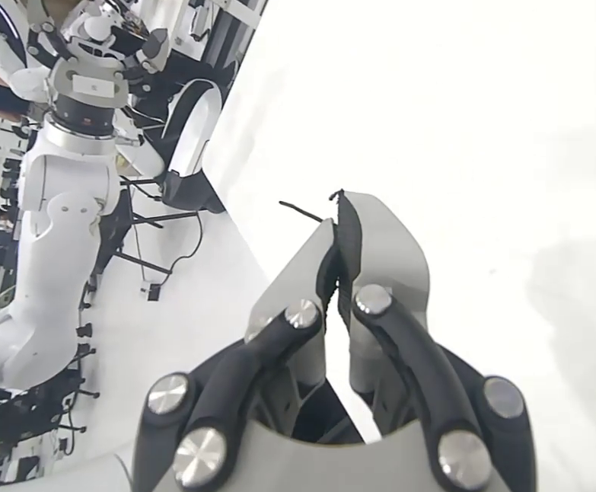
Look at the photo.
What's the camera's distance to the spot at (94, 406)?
Roughly 159.1 in.
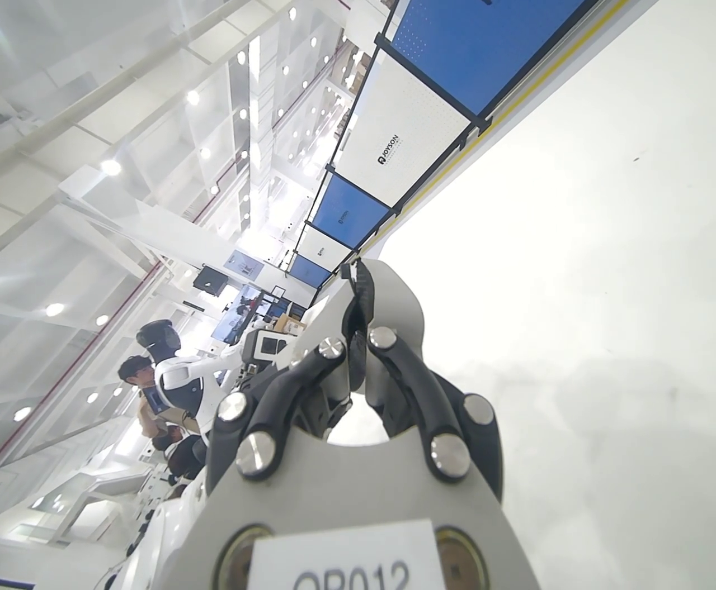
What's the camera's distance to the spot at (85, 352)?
Roughly 199.4 in.
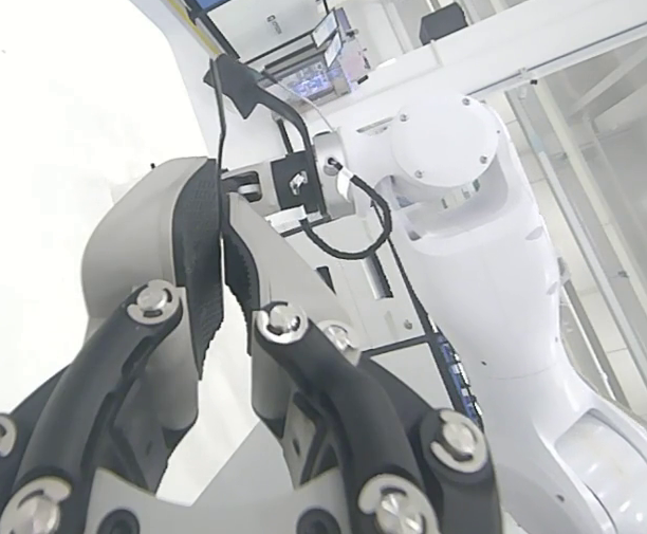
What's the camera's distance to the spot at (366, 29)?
Roughly 182.8 in.
